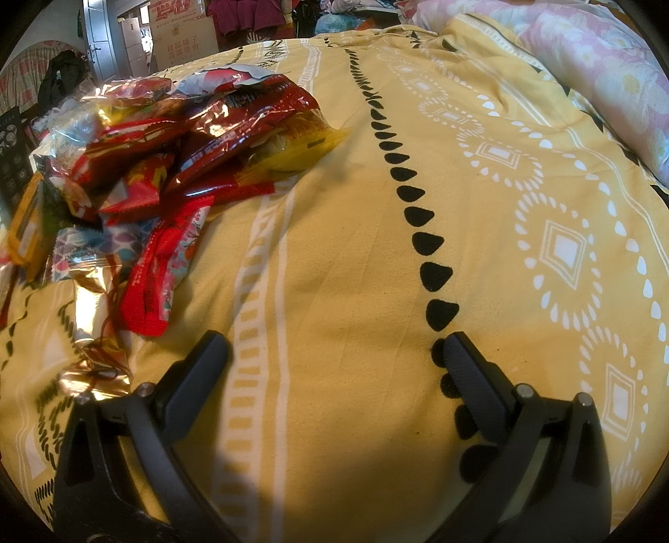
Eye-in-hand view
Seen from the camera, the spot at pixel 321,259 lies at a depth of twelve centimetres.
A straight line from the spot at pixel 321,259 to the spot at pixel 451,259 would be six centimetres long.
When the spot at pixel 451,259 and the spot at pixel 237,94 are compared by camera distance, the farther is the spot at pixel 237,94.
